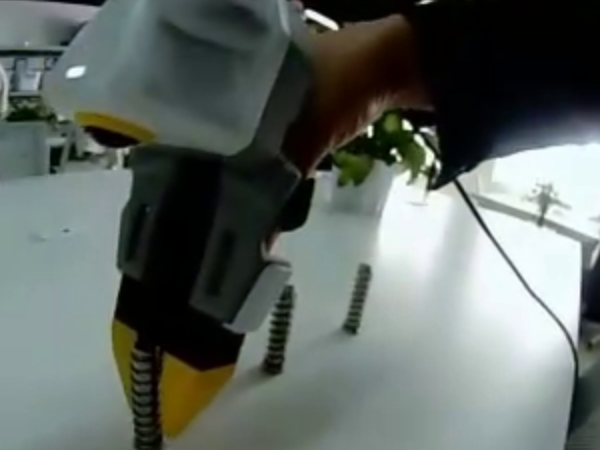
Please tell me the depth of the surface at [55, 277] as seen from the camera.
=> About 0.369 metres.
Find the distance between the surface at [379, 377] and the camera.
=> Depth: 0.290 metres.
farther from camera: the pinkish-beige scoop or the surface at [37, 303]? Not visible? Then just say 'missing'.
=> missing
